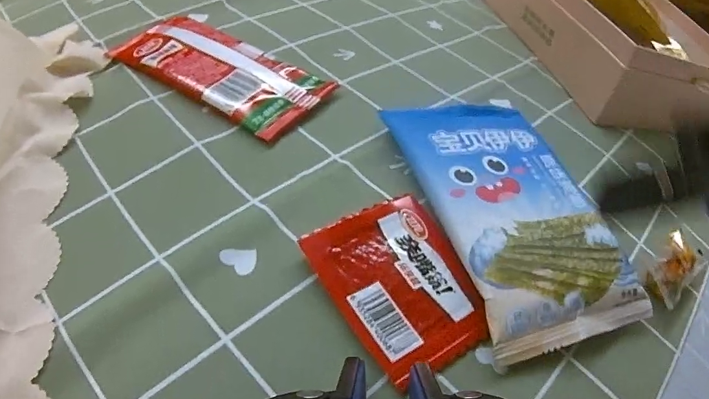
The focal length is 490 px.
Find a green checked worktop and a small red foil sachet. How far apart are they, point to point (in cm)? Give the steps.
Green checked worktop: pixel (173, 218), depth ≈ 19.8 cm
Small red foil sachet: pixel (396, 286), depth ≈ 19.1 cm
Difference in the image plane ≈ 10.1 cm
Depth difference = 19.8 − 19.1 = 0.7 cm
Straight-line distance = √(difference in the image plane² + depth difference²) = √(10.1² + 0.7²) = 10.1 cm
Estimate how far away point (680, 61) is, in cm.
27.7
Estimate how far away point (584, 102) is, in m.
0.316
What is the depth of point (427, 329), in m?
0.184
